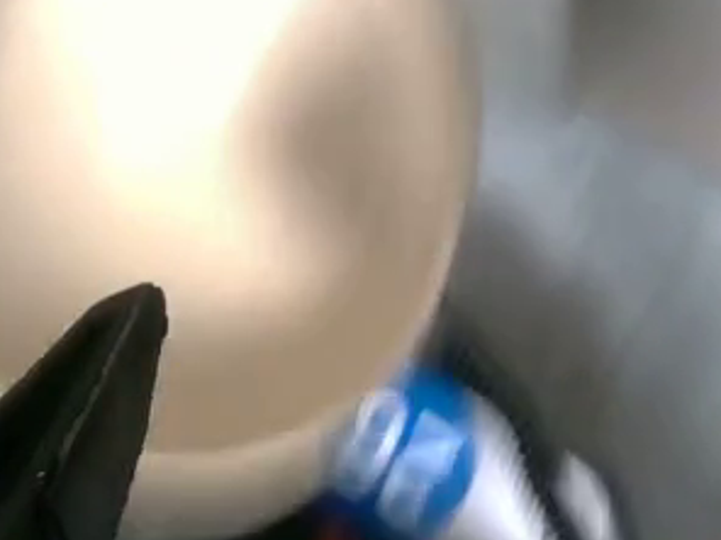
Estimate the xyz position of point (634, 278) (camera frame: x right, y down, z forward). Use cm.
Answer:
(22.5, 0.7, 64.3)

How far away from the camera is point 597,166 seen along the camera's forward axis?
2.132 ft

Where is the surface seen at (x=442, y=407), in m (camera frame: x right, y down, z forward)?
(0.050, 0.084, 0.477)

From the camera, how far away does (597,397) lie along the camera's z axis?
2.189ft

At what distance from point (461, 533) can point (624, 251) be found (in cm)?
29.2

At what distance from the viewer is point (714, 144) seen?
0.53 metres

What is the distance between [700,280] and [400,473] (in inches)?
12.27

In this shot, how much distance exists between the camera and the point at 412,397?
485 mm

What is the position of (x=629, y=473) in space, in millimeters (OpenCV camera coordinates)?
(230, 174, 656)

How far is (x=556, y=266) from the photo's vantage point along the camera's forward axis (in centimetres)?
66.8

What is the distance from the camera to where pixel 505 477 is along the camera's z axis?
1.513 ft

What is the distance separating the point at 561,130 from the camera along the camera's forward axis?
25.86 inches

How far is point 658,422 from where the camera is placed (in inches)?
25.57

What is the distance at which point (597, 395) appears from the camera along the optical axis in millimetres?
667
